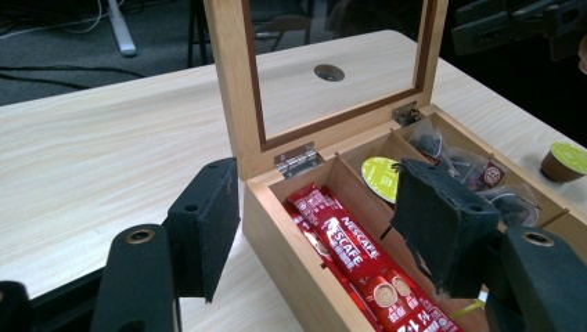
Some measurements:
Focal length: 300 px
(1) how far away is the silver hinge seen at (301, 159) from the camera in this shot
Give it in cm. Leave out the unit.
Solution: 23.8
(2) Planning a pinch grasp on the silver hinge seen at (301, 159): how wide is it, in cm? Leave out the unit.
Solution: 1.8
